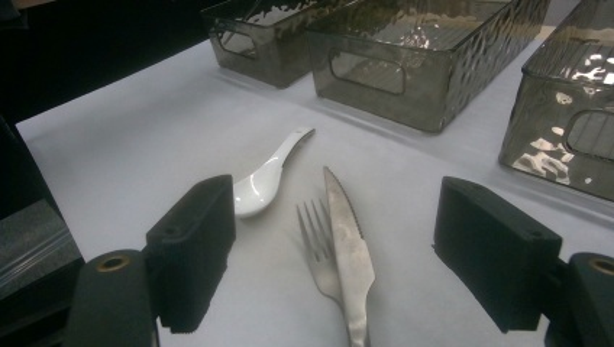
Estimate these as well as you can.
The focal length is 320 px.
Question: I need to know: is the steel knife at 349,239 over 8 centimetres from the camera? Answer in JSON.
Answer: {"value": true}

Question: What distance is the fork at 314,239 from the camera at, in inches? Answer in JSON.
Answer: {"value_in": 8.7}

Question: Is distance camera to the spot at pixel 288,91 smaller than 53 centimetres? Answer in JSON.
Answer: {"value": true}

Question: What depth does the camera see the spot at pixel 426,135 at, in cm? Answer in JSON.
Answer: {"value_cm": 28.1}

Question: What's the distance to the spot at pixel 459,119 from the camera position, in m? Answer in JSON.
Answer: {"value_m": 0.289}

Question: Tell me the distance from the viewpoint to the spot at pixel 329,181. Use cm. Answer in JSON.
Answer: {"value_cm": 23.7}

